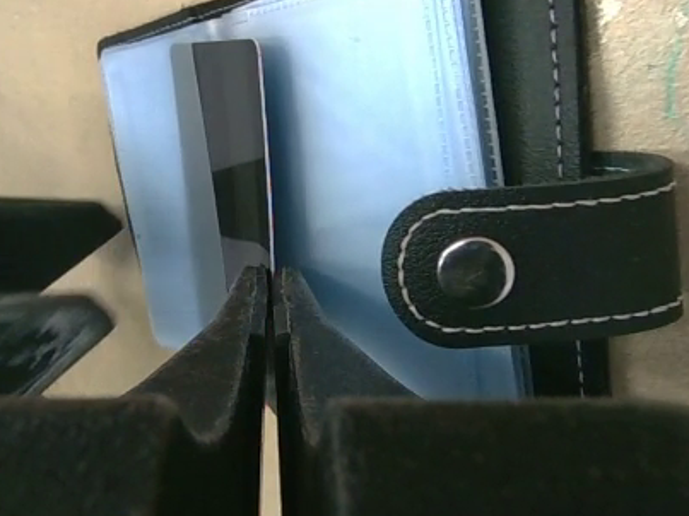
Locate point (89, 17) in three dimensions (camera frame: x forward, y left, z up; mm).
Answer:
(213, 86, 81)

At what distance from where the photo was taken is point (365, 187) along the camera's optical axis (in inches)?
5.15

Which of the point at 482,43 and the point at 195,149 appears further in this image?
the point at 195,149

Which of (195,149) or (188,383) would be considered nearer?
(188,383)

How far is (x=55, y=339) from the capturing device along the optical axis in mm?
170

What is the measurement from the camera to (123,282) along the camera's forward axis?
25.2cm

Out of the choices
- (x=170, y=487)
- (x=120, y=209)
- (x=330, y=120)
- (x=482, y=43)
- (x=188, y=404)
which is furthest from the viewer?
(x=120, y=209)

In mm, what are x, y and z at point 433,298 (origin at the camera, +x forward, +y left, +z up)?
(92, -12, -5)

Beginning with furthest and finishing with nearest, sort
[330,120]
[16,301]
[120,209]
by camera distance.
[120,209], [16,301], [330,120]

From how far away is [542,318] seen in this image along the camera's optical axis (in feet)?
0.297

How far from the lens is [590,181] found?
3.39 inches

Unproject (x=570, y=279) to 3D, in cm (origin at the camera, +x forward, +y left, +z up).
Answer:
(8.9, -2.8, -0.3)

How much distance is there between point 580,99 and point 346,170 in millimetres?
46

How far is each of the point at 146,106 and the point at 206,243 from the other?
0.142 feet

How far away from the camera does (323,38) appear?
0.127 m

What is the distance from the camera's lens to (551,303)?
90 millimetres

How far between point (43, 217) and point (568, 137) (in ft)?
0.553

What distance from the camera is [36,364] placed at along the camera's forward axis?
6.74 inches

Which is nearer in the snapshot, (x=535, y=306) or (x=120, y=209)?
(x=535, y=306)

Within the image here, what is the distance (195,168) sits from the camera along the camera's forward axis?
0.171 metres

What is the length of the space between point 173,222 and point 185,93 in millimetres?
40

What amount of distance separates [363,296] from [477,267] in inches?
2.06

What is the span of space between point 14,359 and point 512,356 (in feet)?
0.410
